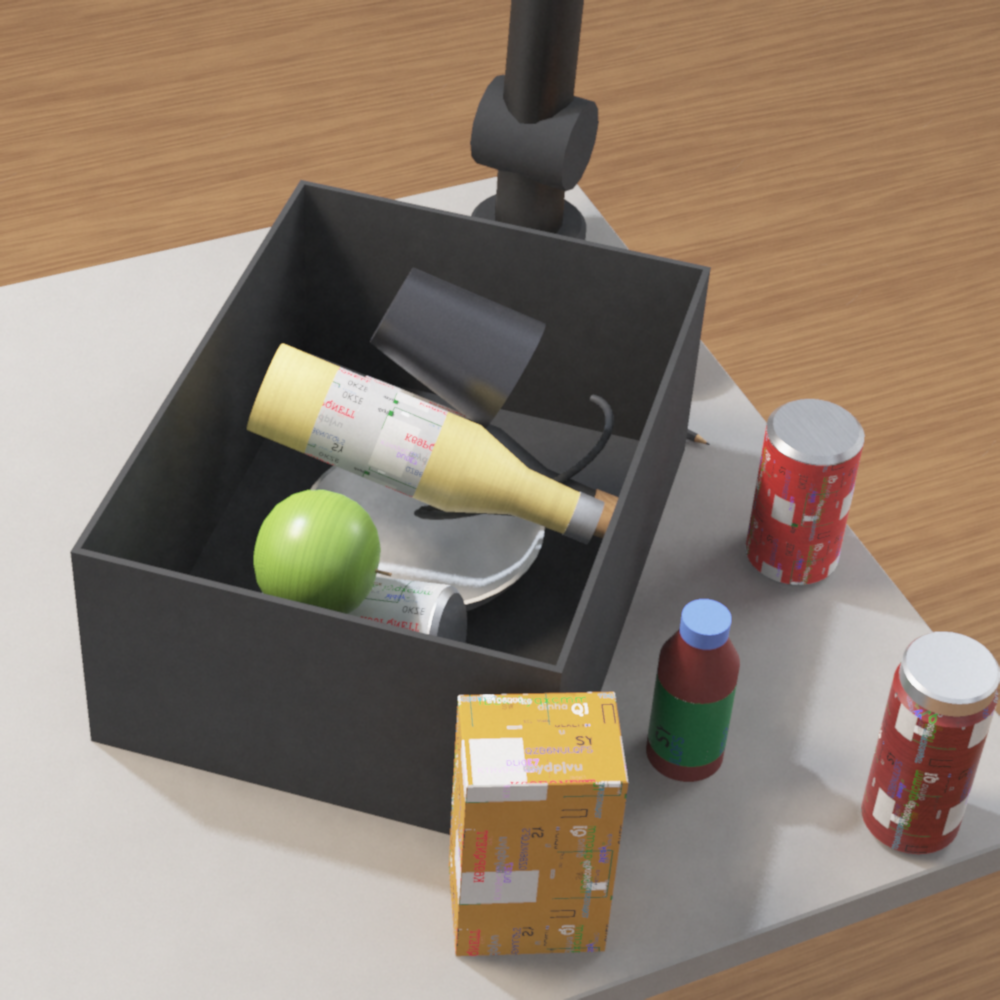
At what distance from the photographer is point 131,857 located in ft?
4.568

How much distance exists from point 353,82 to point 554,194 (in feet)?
5.224

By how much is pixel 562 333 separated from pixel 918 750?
1.458 feet

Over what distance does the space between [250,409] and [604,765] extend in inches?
18.85

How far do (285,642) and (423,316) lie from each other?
0.261 metres

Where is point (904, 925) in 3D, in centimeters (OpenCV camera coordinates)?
(40.2, 42.3, 226.6)

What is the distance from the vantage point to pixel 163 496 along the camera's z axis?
1.473 meters

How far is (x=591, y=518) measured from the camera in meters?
1.464

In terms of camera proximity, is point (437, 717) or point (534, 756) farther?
point (437, 717)

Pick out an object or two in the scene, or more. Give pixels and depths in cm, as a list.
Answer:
- bottle (693,695): 140.3 cm
- cup (458,343): 148.6 cm

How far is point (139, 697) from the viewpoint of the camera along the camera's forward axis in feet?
4.640

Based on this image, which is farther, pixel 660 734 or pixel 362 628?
pixel 660 734

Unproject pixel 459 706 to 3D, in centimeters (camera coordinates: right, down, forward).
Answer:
(-2.3, 11.6, 128.7)

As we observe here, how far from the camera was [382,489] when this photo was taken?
1608 mm

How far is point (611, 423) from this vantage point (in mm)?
1591

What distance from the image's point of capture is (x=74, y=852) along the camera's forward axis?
4.570 feet

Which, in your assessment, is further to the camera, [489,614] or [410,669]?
[489,614]

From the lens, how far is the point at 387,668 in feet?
4.365
